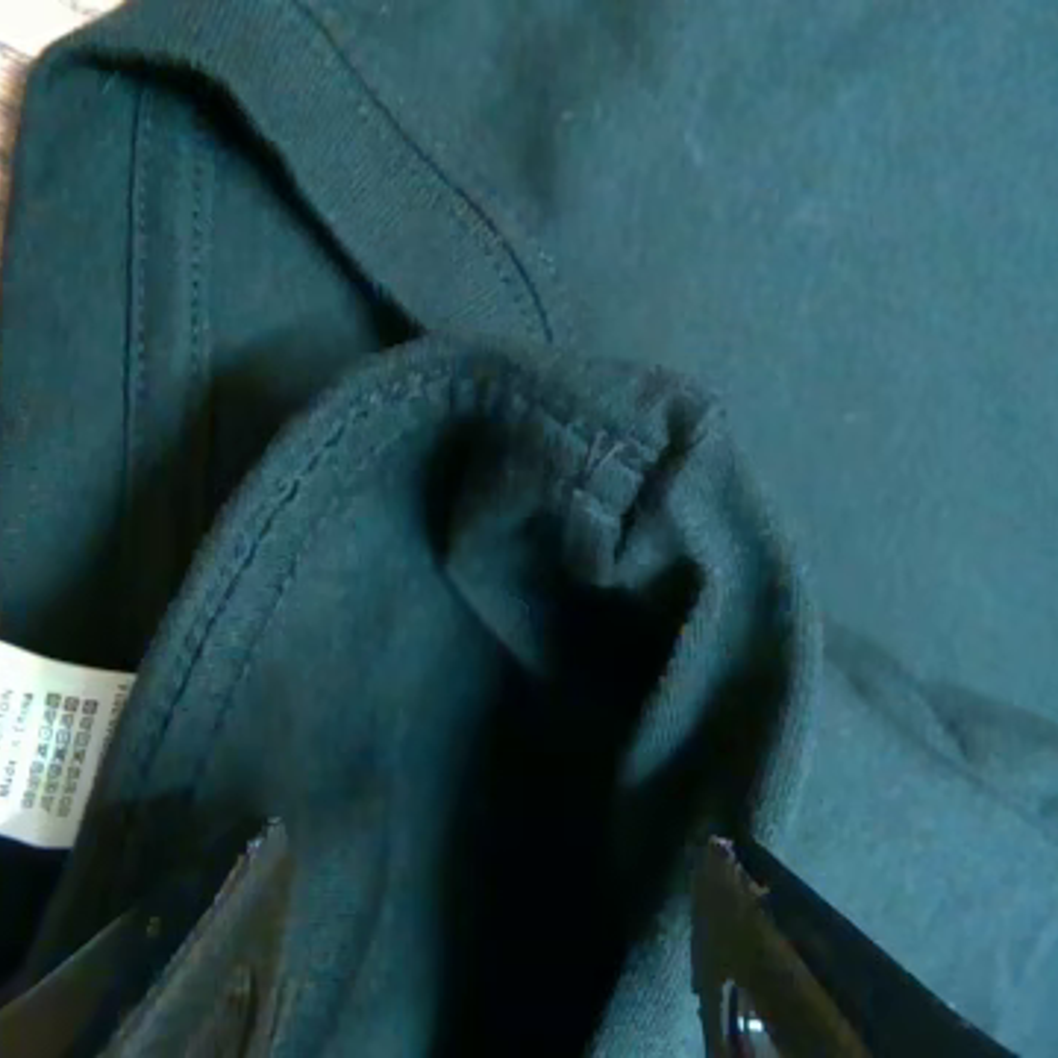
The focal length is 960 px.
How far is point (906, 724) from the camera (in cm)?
19.5
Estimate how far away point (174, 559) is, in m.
0.135
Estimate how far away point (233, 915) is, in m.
0.078
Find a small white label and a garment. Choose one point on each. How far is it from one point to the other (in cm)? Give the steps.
Small white label: pixel (42, 703), depth ≈ 13.0 cm
Garment: pixel (859, 518), depth ≈ 19.3 cm
Offset across the image ≈ 13.8 cm
Depth offset = 19.3 − 13.0 = 6.3 cm
Straight-line distance = √(offset across the image² + depth offset²) = √(13.8² + 6.3²) = 15.2 cm
